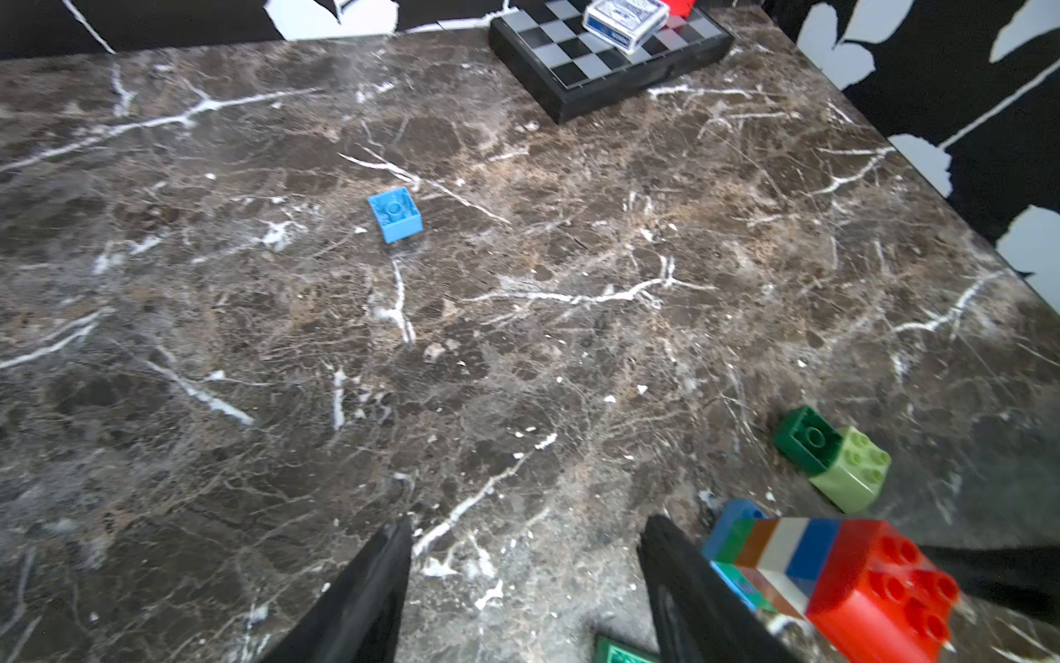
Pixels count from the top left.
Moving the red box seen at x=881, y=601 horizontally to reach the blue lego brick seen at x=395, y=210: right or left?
left
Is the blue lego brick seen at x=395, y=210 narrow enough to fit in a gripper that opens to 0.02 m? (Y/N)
N
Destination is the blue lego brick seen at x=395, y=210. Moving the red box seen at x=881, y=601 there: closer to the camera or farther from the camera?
farther
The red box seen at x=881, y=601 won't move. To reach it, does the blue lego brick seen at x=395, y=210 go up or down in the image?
down
